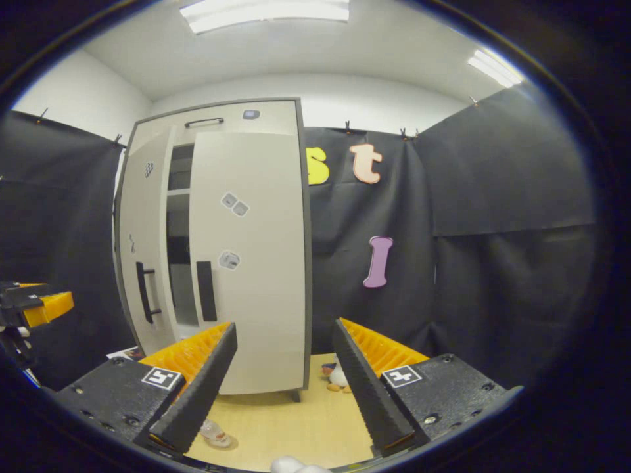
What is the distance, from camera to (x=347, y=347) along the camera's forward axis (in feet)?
0.37

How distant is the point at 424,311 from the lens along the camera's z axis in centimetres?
103.2

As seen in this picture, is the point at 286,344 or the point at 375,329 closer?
the point at 286,344

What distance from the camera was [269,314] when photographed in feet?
1.40

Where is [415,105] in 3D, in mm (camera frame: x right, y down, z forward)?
(911, -1225, 1268)

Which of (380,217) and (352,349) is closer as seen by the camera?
(352,349)

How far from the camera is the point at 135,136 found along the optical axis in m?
0.40

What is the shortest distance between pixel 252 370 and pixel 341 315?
2.102 feet

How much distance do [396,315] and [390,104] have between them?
1635 mm

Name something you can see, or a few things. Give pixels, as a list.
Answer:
- bottle (216, 433)
- table (285, 420)

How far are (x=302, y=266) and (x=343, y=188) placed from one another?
2.287 ft

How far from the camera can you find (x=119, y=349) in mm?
670

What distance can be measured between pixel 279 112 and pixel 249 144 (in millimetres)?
209

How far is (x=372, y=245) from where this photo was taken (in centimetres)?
102.8

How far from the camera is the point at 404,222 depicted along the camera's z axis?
105.7 cm

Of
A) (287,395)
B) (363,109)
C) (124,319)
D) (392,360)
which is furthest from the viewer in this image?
(363,109)

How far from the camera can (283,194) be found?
0.45 metres

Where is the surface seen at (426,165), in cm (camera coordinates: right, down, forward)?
(68.7, -47.8, 106.9)
